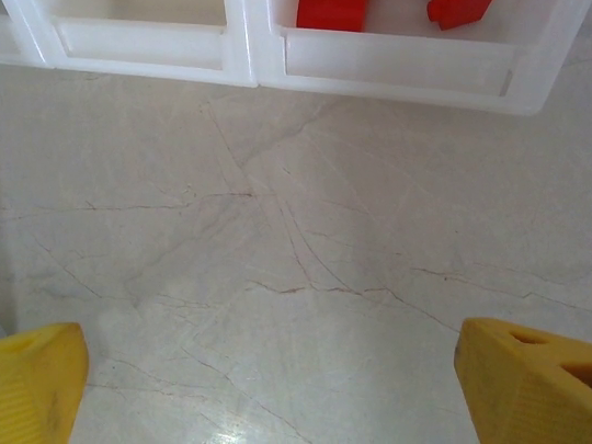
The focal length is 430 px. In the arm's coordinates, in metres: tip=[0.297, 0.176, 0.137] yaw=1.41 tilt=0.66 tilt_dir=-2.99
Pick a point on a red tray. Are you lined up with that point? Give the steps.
Red tray: pixel (400, 61)
Going straight down, the gripper lands at: (329, 293)
Gap right in the image ≈ 0.037 m
Gap up in the image ≈ 0.096 m
Image right, in the arm's axes = (cos(yaw), sin(yaw)) = (cos(1.41), sin(1.41)) = (0.160, 0.987)
Image up, in the arm's axes = (-sin(yaw), cos(yaw)) = (-0.987, 0.160)
Move = gap right * image right + gap up * image up = 0.037 * (0.160, 0.987) + 0.096 * (-0.987, 0.160) = (-0.089, 0.052) m
Goal = tip + move = (0.297, 0.176) + (-0.089, 0.052) = (0.208, 0.228) m
Distance to move = sqrt((-0.089)^2 + 0.052^2) = 0.103 m
Lined up (within 0.02 m)? 0.103 >= 0.02, so no
